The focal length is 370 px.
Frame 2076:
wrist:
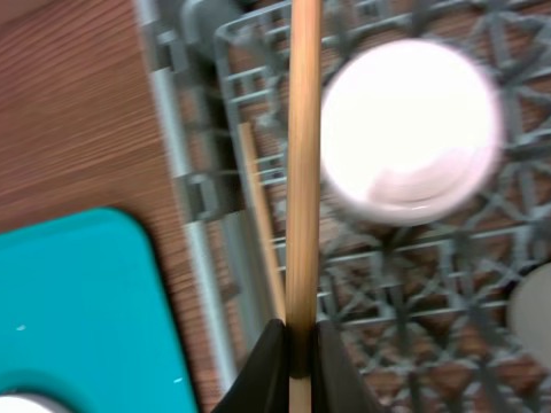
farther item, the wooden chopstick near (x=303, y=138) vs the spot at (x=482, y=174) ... spot at (x=482, y=174)
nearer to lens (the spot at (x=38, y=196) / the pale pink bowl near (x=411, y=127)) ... pale pink bowl near (x=411, y=127)
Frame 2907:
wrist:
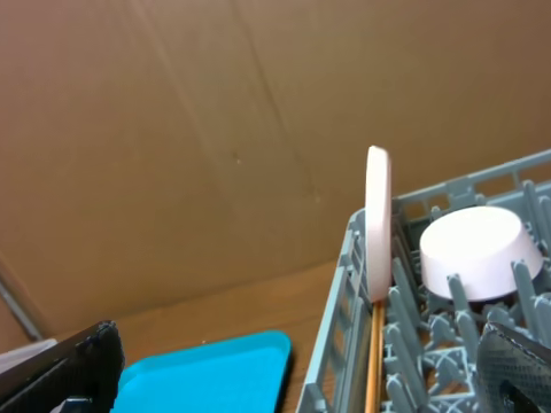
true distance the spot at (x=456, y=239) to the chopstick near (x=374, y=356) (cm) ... 14.2
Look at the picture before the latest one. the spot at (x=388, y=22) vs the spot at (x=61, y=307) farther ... spot at (x=61, y=307)
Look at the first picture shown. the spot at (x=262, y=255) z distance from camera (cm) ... 29.9
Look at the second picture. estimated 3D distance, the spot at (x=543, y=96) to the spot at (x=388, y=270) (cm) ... 35.6
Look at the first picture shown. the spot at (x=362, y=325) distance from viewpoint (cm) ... 29.4
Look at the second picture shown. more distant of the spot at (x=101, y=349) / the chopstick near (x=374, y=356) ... chopstick near (x=374, y=356)
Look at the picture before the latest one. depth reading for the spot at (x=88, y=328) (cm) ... 38.3
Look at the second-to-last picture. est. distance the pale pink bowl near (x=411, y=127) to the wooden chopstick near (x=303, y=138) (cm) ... 13.5
